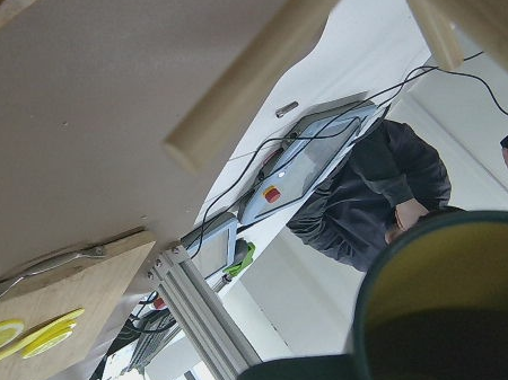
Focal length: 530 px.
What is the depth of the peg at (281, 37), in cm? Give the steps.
True span ≈ 1.1 cm
Edges: (265, 23), (302, 55)
Span in the image = √((302 − 265)² + (55 − 23)²) = 49 px
Depth = focal length × true span / span in the image = 530 × 1.1 / 49 = 11.9 cm
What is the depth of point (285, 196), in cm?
108.5
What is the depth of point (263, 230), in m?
1.346
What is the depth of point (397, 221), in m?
1.410
